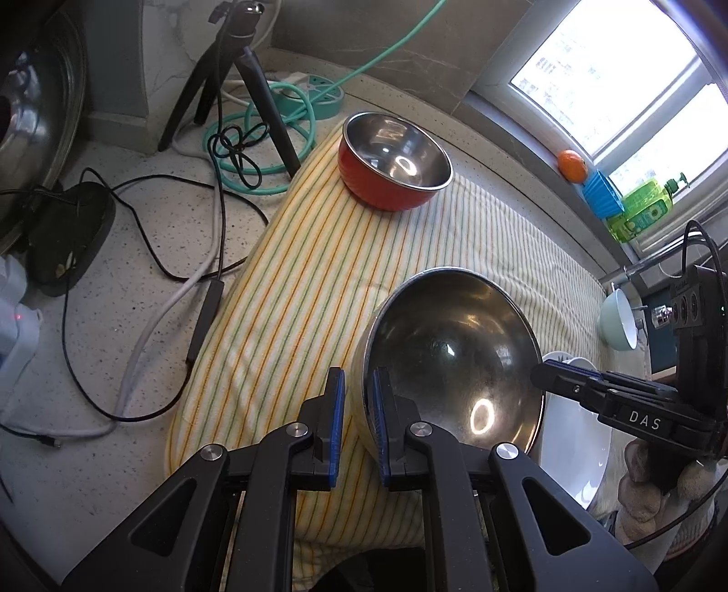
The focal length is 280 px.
**Question:** Looking at this photo, would you say point [295, 122] is nearer to the camera than point [225, 229]?
**Answer:** no

**Question:** How far from the camera would you say point [332, 400] is in meters?
**Answer:** 0.094 m

**Question:** Tell me how far into the scene point [334, 179] sits, measured from the camera. Use meters.
**Answer:** 0.254 m

**Question:** Less than 0.07 m from the camera: is that where point [139, 402] is?
**Answer:** no

**Question:** In three-dimensional space, how far apart are point [139, 402] and point [225, 229] in meters?
**Answer:** 0.172 m

**Question:** Can you measure point [338, 387] to point [334, 179] in meters?
**Answer:** 0.214 m

**Question:** How far is point [364, 250] from me, looking through this camera in meters?
**Answer:** 0.238 m

**Question:** Could you estimate how far point [338, 387] is from the camera in meters?
**Answer:** 0.105 m

